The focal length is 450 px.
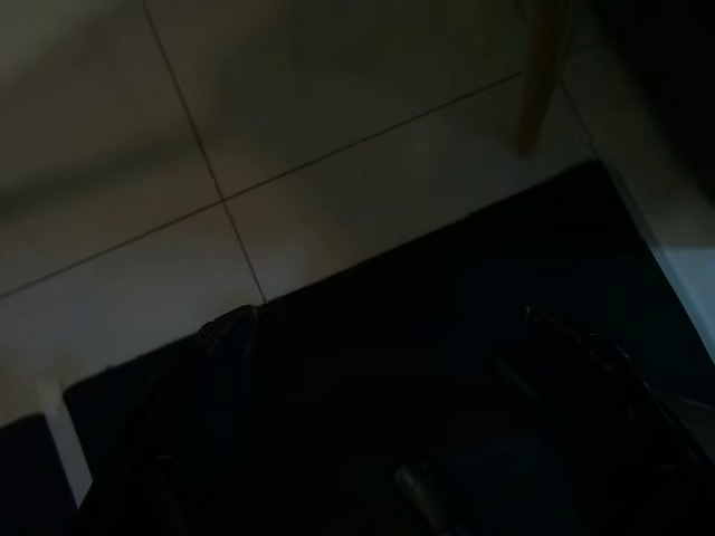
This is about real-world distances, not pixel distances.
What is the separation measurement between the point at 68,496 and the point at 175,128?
0.535m

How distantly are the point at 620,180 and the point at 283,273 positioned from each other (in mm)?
496

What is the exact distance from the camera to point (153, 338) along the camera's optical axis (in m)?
0.621

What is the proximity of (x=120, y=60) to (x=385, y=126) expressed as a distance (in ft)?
1.493

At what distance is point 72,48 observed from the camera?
29.56 inches

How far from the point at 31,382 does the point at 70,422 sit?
0.080 meters

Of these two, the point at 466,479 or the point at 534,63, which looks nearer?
the point at 534,63

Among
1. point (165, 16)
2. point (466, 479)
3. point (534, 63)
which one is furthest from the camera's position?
point (165, 16)

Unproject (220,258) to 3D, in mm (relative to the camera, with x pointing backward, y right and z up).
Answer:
(-641, -197, 14)

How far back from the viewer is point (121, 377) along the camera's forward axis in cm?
60.9

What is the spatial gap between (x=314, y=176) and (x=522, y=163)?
30.0cm

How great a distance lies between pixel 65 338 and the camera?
0.622m

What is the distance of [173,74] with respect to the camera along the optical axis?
70.7 cm

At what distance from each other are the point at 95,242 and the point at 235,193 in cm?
21.9

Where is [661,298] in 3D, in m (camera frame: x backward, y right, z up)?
(-0.606, 0.414, -0.041)

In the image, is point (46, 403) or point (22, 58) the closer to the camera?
point (46, 403)

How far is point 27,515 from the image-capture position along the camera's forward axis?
586 mm

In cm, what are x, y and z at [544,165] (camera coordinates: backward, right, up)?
(-63.9, 26.6, 14.7)

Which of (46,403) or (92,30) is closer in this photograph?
(46,403)

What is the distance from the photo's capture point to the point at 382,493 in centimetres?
57.1

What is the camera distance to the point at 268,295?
630 millimetres

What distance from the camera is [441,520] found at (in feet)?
1.853

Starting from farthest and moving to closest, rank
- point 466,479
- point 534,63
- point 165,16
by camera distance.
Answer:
point 165,16
point 466,479
point 534,63
